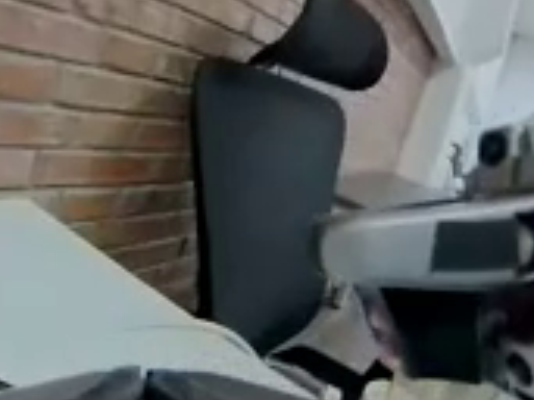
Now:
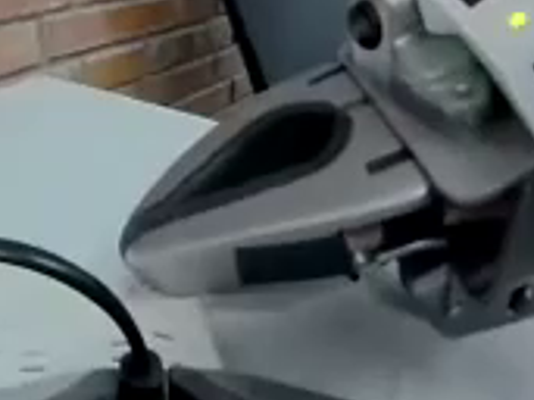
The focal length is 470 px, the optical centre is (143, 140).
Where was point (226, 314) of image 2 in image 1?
out of view
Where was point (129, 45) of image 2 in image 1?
[103, 189]
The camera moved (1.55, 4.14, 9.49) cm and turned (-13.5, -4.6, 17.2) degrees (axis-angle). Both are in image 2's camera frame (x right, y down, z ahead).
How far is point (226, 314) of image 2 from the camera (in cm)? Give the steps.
Same point in image 1: out of view, so can't triangulate
Depth ≈ 19.6 cm
